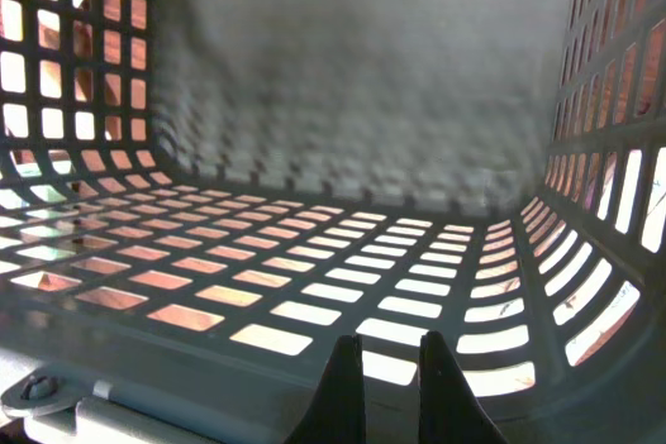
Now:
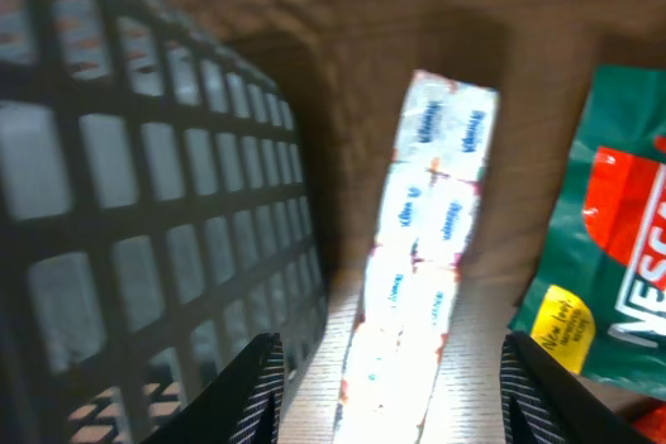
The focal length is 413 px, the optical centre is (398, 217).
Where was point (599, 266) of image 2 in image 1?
out of view
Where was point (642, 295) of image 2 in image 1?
out of view
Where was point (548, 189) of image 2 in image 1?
out of view
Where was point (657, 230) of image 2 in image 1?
out of view
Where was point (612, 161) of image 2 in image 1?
out of view
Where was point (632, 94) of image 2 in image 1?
out of view
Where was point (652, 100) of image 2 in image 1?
out of view
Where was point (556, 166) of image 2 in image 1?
out of view
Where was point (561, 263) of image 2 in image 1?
out of view
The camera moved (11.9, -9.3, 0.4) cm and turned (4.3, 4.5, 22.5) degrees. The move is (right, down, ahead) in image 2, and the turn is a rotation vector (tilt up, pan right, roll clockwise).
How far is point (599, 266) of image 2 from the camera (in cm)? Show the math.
Match in image 1: out of view, so can't triangulate
Depth by eye: about 26.5 cm
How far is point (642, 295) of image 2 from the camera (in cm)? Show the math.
Match in image 1: out of view, so can't triangulate
Depth by eye: about 24.4 cm
